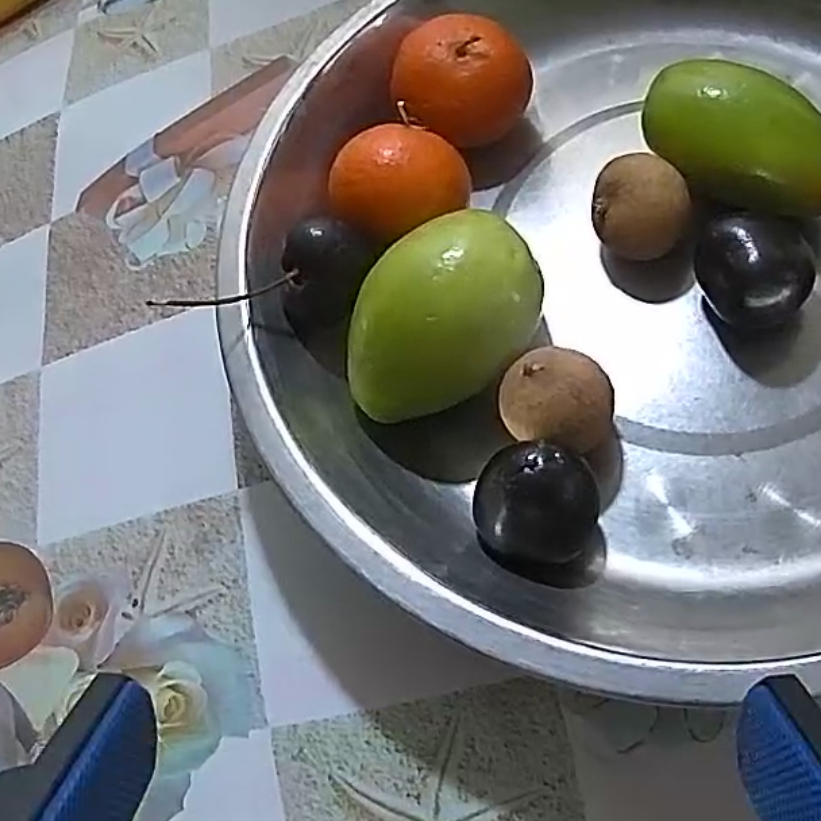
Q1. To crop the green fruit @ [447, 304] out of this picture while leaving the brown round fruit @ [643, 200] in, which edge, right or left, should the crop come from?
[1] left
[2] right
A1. 1

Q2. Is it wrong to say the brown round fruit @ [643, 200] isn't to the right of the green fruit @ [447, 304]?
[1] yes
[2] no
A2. 1

